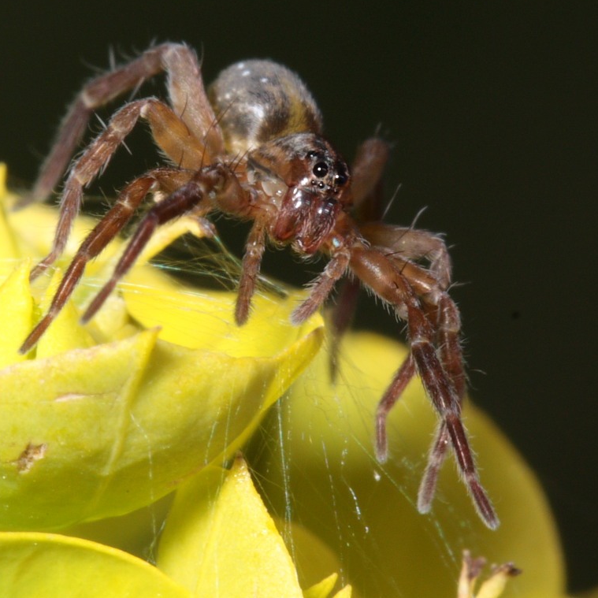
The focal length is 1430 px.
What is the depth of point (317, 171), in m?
0.03
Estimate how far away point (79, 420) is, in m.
0.02
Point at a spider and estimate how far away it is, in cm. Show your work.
Position in the image: (284, 209)
Edge pixels: (90, 83), (497, 519)
Span in the image = sqrt((497 - 90)^2 + (519 - 83)^2) = 596 px
Physical span ≈ 1.3 cm
Distance = focal length * physical span / span in the image = 1430 * 1.3 / 596 = 3.1 cm
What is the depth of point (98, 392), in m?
0.02
